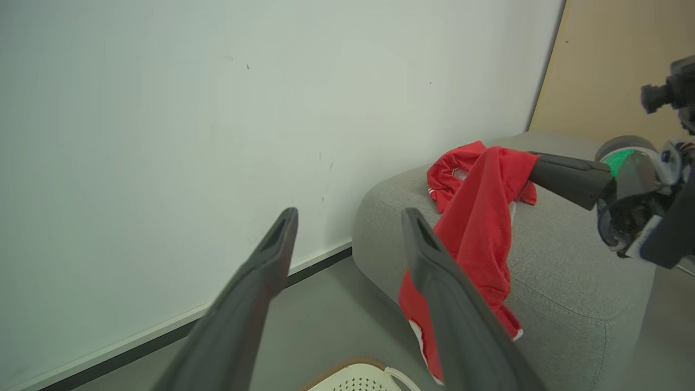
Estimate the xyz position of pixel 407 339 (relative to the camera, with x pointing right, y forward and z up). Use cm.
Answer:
(14.6, 63.8, -32.8)

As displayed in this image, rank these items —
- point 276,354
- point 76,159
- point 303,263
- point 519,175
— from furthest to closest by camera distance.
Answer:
1. point 303,263
2. point 276,354
3. point 76,159
4. point 519,175

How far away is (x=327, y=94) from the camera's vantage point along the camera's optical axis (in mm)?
609

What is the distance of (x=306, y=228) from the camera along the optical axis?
2.393 feet

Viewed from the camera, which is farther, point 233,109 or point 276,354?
point 276,354

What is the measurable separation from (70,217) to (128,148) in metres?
0.149

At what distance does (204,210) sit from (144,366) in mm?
374

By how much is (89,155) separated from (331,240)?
0.580 meters

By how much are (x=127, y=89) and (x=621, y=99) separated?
152.4 cm

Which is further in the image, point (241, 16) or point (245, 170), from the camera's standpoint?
point (245, 170)

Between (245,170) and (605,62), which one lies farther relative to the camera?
(605,62)

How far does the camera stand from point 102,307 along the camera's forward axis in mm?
489

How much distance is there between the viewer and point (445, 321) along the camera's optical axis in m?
0.071

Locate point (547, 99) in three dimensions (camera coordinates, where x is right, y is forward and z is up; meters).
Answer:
(0.893, 1.138, 0.478)

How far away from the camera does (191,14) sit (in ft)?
1.338

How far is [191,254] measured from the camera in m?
0.561

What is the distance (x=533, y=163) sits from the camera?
20.9cm

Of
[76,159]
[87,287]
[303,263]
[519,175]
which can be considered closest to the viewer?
[519,175]

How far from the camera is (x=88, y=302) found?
1.548 ft

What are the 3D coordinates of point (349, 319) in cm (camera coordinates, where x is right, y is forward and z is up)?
(0.4, 68.4, -29.6)

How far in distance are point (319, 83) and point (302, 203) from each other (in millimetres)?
291

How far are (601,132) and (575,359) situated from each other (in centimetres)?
111.4

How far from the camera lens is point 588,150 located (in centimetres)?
84.4
